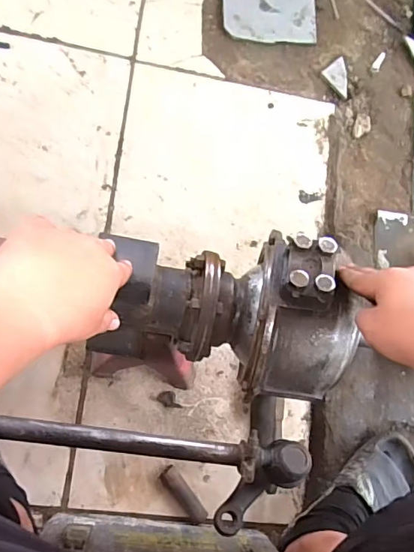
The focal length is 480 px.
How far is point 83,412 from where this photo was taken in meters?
0.772

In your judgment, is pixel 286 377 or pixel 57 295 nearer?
pixel 57 295

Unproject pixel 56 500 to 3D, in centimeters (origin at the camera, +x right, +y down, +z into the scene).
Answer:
(-23.8, 35.6, 73.9)

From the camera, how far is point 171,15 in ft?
2.959

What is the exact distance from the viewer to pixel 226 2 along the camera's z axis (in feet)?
3.032

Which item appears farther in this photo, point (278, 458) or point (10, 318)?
point (278, 458)

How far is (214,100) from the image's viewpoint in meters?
0.899

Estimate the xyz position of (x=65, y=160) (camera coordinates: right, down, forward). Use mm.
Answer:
(-243, -197, 843)

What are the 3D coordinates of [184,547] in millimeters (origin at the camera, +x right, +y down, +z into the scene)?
(-32, 380, 647)

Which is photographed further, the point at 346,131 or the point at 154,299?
the point at 346,131

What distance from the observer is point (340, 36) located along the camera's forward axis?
959mm

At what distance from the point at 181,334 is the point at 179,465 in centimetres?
35.7

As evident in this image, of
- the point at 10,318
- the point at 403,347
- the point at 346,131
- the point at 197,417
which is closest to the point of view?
the point at 10,318

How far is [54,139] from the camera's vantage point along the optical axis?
843 millimetres

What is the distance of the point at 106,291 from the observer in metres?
0.367

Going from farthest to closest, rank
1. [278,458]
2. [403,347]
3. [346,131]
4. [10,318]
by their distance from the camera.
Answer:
[346,131] > [278,458] > [403,347] > [10,318]

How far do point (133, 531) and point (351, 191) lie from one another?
2.284ft

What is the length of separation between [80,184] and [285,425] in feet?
1.805

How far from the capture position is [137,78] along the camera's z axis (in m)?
0.882

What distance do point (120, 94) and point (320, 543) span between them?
798 millimetres

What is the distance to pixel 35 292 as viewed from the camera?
0.299 meters

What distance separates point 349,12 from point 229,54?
0.269 m

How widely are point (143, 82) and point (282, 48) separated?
27.4 cm
